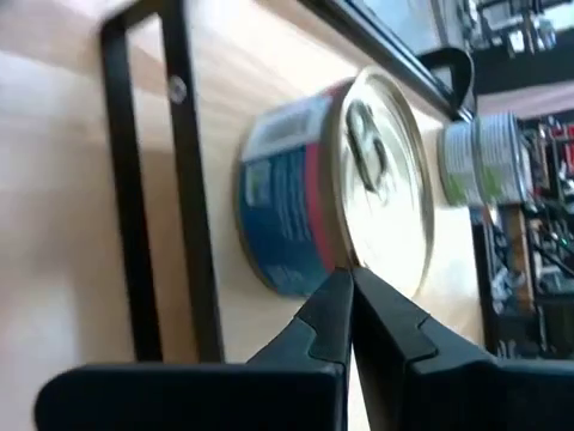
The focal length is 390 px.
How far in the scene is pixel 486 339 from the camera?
0.656m

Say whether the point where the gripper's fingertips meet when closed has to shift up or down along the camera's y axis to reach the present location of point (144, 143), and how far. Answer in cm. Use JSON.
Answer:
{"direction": "up", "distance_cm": 4.9}

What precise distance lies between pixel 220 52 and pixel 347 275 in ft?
0.493

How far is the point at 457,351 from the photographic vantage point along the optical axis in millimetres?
58

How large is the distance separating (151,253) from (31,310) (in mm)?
44

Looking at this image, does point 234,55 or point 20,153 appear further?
point 234,55

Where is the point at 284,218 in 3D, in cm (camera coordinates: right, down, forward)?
(-0.1, 0.1, 14.9)

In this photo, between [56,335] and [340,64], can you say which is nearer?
[56,335]

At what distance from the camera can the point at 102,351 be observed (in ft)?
0.450

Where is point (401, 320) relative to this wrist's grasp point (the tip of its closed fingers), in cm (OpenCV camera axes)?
(0.2, -0.1, -3.8)

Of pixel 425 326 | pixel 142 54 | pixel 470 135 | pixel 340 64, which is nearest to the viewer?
pixel 425 326

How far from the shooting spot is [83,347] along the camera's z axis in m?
0.133

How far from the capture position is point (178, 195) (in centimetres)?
16.9

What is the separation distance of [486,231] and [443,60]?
30.9 cm

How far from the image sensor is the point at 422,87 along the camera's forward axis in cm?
47.0

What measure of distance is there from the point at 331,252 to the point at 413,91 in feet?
1.268

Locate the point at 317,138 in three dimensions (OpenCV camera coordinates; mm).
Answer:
(11, -27, 135)

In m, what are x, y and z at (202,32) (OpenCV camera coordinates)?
(-0.040, -0.088, 0.191)

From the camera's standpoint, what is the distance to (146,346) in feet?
0.492

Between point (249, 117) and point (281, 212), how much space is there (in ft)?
0.269

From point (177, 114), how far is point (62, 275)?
78 millimetres

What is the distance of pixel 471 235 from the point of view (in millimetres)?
639

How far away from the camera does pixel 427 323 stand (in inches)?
2.67

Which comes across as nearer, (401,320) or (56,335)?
(401,320)

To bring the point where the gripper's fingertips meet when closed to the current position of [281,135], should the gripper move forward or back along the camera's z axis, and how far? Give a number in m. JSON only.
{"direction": "forward", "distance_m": 0.050}

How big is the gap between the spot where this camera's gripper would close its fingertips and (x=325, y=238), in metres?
0.027

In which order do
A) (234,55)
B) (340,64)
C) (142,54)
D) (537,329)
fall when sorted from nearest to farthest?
(142,54) → (234,55) → (340,64) → (537,329)
